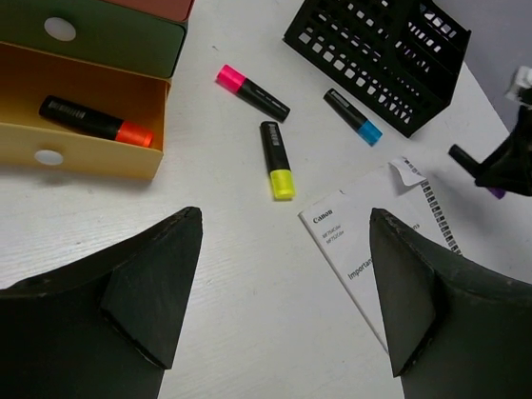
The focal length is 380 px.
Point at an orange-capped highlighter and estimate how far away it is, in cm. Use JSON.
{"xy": [91, 122], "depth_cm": 37.1}
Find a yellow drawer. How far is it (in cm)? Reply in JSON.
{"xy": [32, 75], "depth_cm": 37.9}
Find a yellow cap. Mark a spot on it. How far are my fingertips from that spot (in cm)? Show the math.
Where the fingertips would meet: at (283, 216), depth ≈ 14.9 cm
Yellow cap: at (284, 191), depth ≈ 44.1 cm
Forward = object depth − fingertip depth = 44.1 − 14.9 = 29.2 cm
Right of the fingertips ≈ -1.0 cm
Down from the fingertips ≈ 0.4 cm
Distance = √(forward² + right² + down²) = √(29.2² + (-1.0)² + 0.4²) = 29.2 cm
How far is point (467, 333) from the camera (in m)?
0.063
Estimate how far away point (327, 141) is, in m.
0.531
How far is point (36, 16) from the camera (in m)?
0.288
